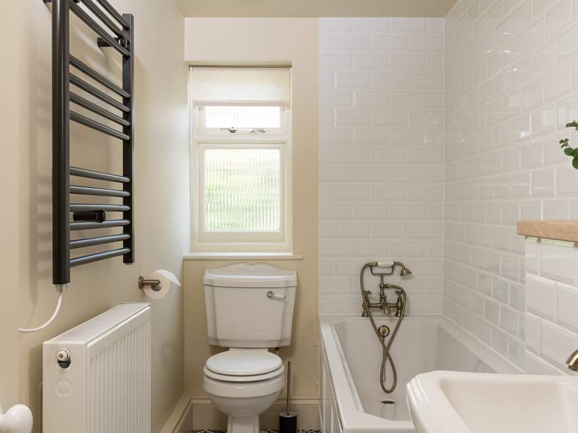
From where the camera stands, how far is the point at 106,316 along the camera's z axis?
5.46 ft

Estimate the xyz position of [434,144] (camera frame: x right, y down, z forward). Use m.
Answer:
(0.87, -0.43, 2.97)

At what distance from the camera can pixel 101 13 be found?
1.59 meters

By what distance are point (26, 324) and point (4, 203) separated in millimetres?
589

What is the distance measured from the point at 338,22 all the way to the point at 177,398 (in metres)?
2.42

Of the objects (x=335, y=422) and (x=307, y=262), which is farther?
(x=307, y=262)

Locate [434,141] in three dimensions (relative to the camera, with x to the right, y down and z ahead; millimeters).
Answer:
(873, -448, 2970)

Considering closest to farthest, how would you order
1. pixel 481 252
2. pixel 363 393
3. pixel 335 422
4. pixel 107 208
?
pixel 107 208 < pixel 335 422 < pixel 481 252 < pixel 363 393

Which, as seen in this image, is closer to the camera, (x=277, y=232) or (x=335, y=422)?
(x=335, y=422)

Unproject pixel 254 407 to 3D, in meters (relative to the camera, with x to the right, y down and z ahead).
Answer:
(-0.17, 0.93, 2.42)

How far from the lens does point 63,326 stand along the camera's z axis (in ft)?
4.85

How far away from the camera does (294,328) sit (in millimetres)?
3027

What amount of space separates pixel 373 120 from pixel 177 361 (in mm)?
1826

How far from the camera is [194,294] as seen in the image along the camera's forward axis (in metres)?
3.04

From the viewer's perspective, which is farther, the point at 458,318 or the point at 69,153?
the point at 458,318

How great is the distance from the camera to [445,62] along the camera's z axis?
2940mm

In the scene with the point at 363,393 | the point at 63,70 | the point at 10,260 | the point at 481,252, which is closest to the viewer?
the point at 10,260

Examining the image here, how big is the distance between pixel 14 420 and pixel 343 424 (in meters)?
1.04

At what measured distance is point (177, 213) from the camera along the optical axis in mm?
2810

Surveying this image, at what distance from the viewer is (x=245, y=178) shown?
3202 mm

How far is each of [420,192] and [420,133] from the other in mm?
353

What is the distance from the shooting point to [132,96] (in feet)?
6.17

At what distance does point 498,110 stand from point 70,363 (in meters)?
1.87
